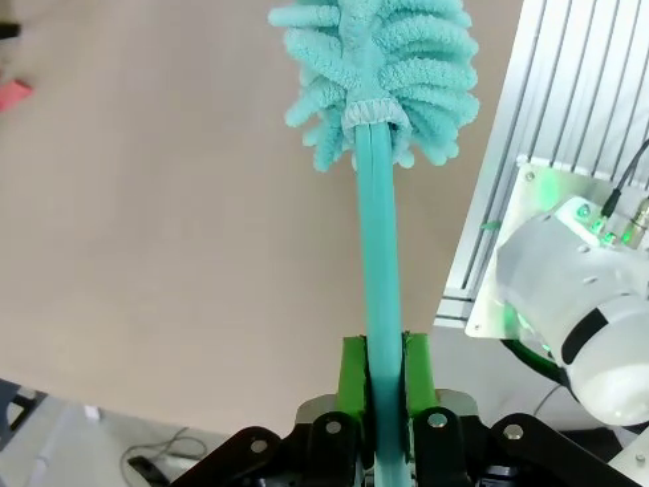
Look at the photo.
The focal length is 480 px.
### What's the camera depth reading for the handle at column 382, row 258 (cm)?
Looks like 12.6 cm.

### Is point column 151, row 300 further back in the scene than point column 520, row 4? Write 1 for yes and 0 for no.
1

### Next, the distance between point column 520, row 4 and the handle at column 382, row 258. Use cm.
The distance is about 28.7 cm.

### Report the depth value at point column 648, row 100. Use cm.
Point column 648, row 100 sits about 46.7 cm away.

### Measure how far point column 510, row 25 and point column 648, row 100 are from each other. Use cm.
That's roughly 29.2 cm.

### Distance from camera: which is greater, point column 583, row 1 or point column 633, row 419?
That would be point column 583, row 1.

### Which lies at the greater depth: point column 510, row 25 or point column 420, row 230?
The farther one is point column 420, row 230.

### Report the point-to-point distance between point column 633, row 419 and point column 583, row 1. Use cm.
Close to 43.0 cm.

